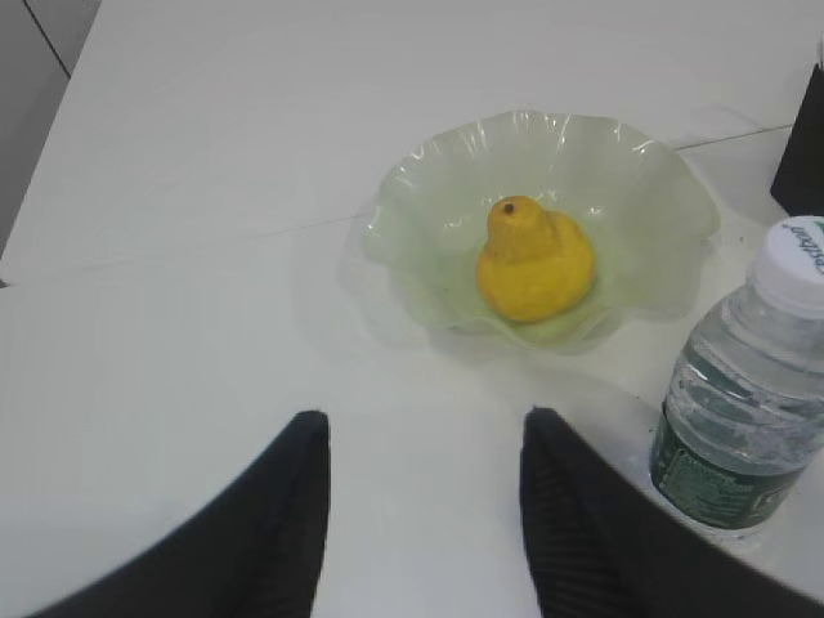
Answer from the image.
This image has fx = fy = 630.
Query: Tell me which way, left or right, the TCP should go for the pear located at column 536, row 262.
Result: Right.
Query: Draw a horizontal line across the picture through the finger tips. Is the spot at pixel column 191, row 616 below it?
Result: Yes.
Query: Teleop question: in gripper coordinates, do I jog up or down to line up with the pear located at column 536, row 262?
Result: Down.
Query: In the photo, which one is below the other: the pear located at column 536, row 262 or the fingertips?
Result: The fingertips.
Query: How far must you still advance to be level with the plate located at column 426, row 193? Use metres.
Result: 0.359 m.
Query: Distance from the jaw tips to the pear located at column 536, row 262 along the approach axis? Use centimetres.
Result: 25.5 cm.
